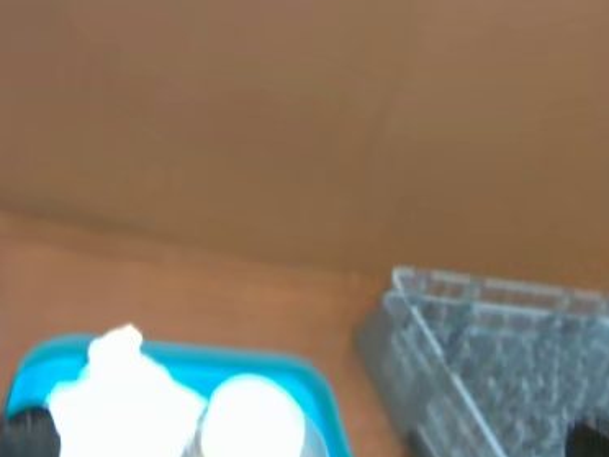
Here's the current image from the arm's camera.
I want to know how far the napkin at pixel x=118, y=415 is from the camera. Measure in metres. approx. 0.451 meters
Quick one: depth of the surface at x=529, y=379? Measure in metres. approx. 0.710 meters
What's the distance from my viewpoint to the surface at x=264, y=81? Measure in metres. approx. 0.583 meters
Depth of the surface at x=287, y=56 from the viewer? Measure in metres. approx. 0.572 meters
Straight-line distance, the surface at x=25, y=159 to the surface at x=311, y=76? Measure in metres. approx. 0.325 meters
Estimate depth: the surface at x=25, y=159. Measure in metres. approx. 0.583 meters
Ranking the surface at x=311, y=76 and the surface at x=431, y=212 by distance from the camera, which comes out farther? the surface at x=431, y=212
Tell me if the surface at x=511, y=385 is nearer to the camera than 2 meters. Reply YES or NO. YES
